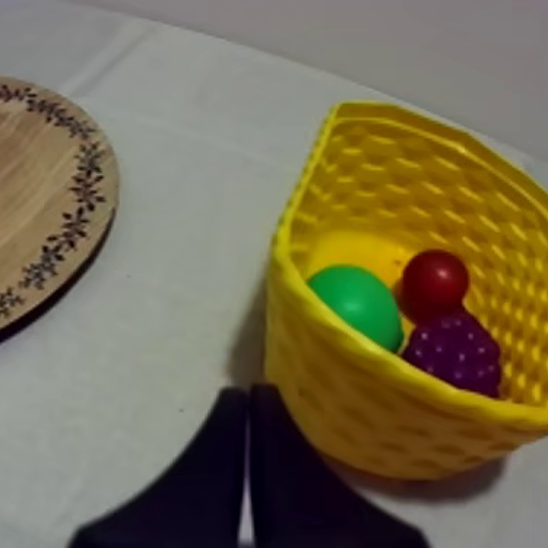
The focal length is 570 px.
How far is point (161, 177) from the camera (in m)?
0.41
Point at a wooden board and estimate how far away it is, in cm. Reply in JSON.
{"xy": [16, 212], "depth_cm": 34.4}
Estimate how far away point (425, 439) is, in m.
0.23
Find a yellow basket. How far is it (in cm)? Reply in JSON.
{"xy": [405, 190], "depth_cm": 39.2}
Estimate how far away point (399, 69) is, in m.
0.58
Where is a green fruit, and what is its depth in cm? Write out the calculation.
Position in the image: (348, 287)
Edge pixels: (327, 268), (403, 338)
Size in pixels = sqrt((403 - 327)^2 + (338 - 268)^2) = 103 px
Physical size: about 5.7 cm
Distance = focal length * physical size / size in pixels = 570 * 5.7 / 103 = 31.5 cm
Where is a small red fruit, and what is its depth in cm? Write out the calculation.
Position in the image: (436, 274)
Edge pixels: (402, 284), (468, 284)
Size in pixels = 468 - 402 = 66 px
Physical size: about 4.4 cm
Distance = focal length * physical size / size in pixels = 570 * 4.4 / 66 = 38.0 cm
